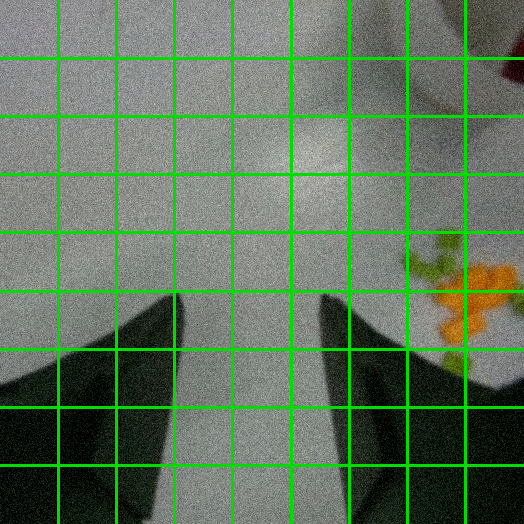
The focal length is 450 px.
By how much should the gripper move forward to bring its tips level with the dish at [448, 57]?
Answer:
173 mm
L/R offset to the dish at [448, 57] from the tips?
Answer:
Right: 114 mm
